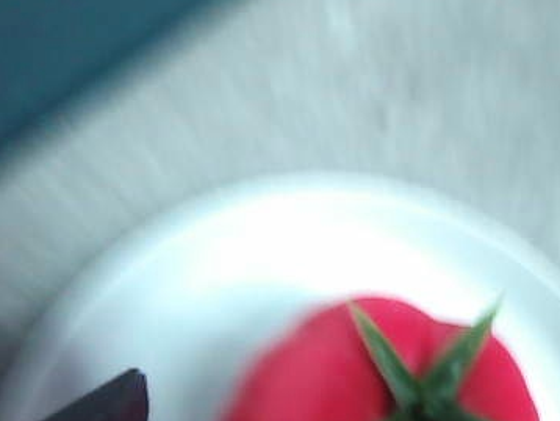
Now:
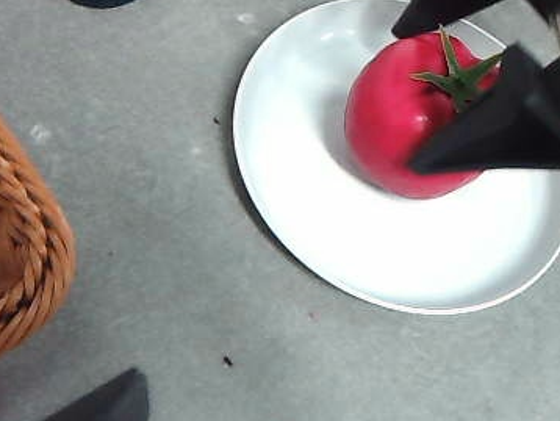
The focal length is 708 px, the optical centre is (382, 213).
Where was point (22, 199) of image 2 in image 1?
out of view
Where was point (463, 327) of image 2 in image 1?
out of view
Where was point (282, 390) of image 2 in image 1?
out of view
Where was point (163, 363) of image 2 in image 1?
out of view
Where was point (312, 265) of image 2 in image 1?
out of view
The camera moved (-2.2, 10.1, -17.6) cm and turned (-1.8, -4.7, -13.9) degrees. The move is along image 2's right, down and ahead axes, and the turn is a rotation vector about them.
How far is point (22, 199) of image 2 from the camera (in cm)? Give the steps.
Match in image 1: out of view, so can't triangulate
Depth by eye ≈ 24.9 cm
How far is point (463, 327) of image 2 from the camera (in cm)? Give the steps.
Match in image 1: out of view, so can't triangulate
Depth by eye ≈ 35.2 cm
